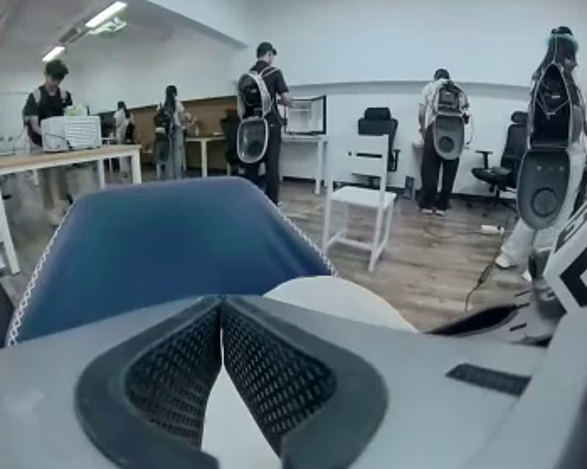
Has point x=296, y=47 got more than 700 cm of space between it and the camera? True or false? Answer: False.
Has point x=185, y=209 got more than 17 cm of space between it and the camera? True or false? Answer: True.
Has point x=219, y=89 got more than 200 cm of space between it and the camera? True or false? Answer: True.
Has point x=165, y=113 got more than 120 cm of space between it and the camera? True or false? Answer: True.
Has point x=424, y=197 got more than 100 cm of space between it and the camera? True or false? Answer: True.
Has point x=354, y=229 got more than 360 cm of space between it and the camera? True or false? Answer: False.
